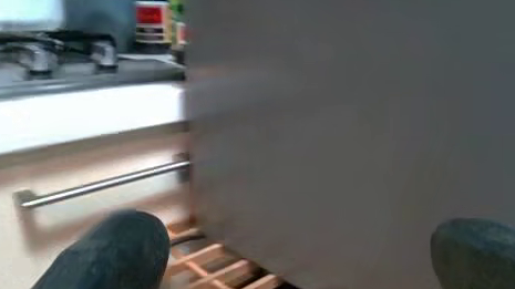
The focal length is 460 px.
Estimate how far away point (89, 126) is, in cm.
46.3
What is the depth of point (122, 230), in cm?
8.4
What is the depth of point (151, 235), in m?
0.09
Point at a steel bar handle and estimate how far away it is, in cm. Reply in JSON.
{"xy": [28, 198], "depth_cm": 45.0}
